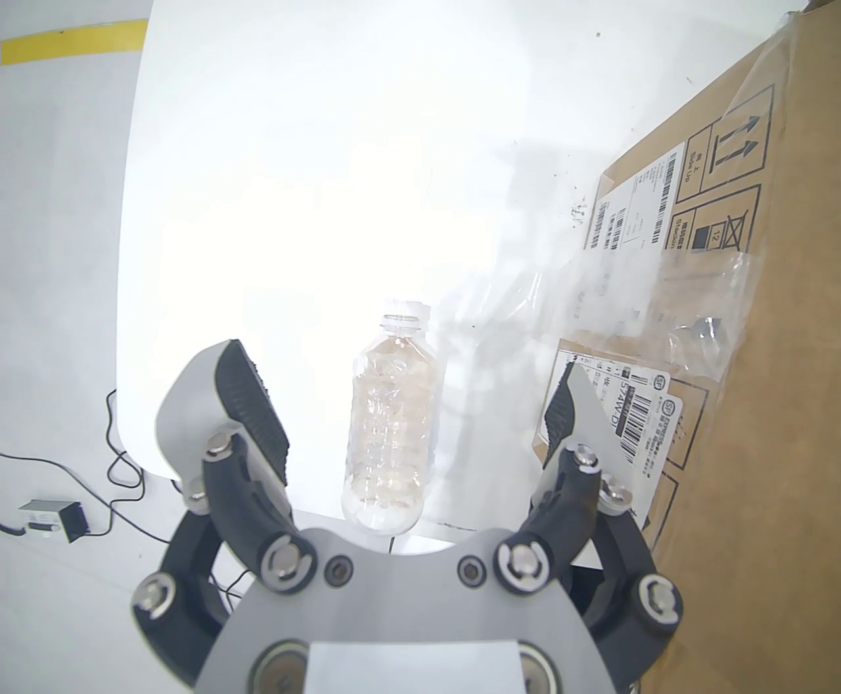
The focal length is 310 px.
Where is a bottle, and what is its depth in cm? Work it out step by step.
Location: (395, 374)
Edges: (350, 413), (431, 421)
Apparent size = √((431 − 350)² + (421 − 413)²) = 81 px
Real size ≈ 6.9 cm
Depth = focal length × real size / apparent size = 310 × 6.9 / 81 = 26.4 cm
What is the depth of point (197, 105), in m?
0.253
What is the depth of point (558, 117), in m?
0.237
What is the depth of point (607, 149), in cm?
23.9
